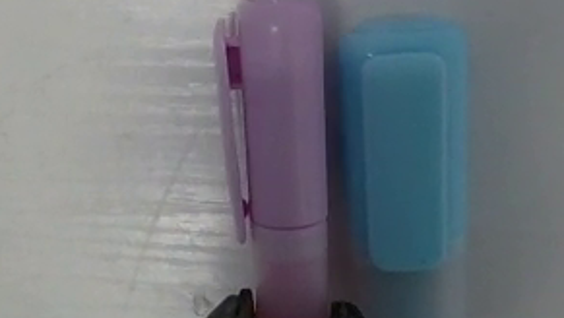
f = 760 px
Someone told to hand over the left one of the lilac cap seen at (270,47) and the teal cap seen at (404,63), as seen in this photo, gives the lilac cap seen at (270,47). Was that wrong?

No

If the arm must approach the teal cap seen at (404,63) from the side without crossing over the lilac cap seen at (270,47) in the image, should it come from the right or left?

Right

